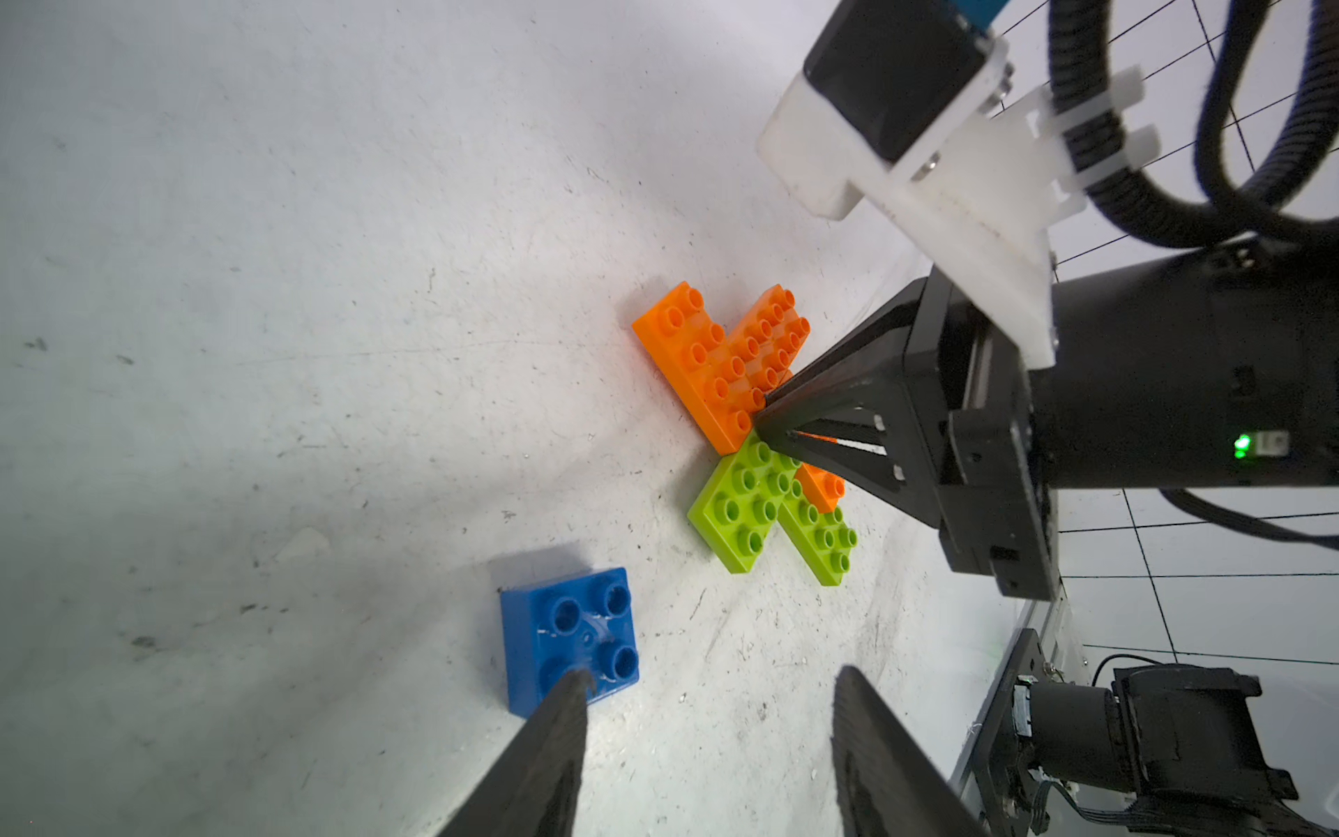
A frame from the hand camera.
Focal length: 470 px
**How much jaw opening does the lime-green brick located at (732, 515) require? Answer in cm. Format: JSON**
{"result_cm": 3.2}

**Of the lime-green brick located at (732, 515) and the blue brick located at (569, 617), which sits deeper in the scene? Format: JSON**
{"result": "lime-green brick"}

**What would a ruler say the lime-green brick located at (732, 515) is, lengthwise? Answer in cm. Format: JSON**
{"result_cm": 4.8}

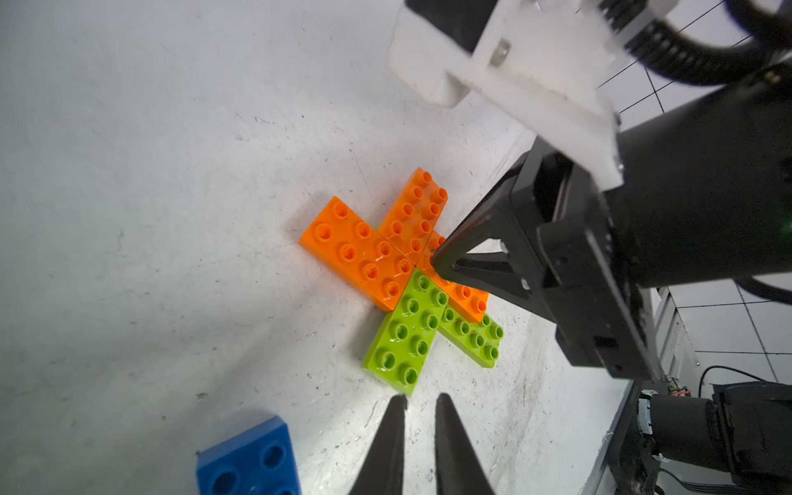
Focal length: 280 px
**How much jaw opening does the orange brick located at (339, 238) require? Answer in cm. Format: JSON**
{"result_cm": 3.1}

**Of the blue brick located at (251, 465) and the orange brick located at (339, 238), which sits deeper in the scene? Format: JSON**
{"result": "orange brick"}

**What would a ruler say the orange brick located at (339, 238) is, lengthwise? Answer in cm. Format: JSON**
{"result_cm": 6.1}

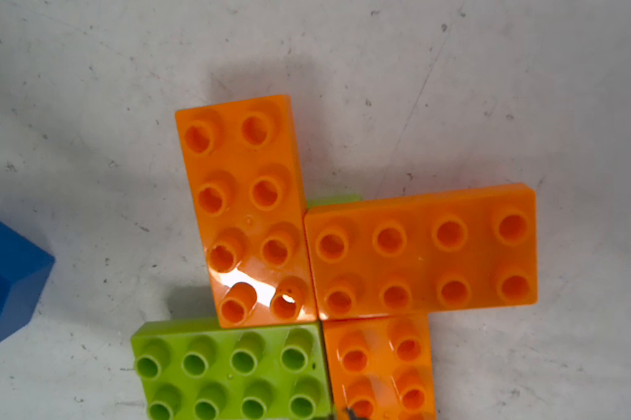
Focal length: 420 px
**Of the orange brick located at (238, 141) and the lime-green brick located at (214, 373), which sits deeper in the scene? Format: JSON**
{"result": "lime-green brick"}

